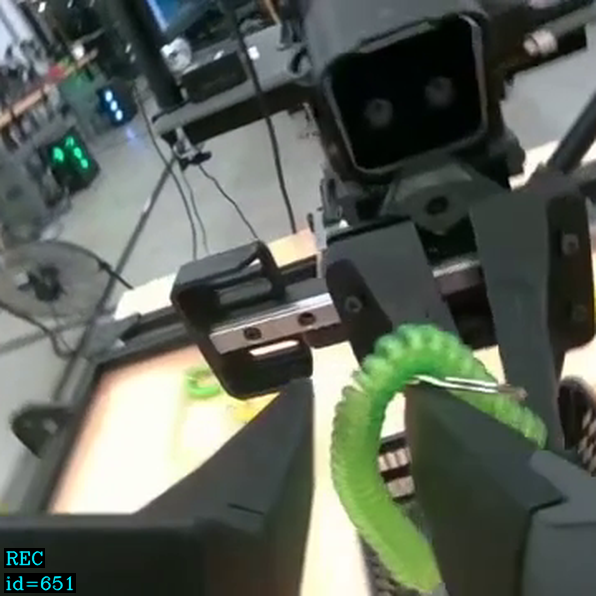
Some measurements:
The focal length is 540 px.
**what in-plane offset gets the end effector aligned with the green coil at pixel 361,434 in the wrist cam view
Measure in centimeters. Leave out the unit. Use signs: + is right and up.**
(0.1, -0.2)

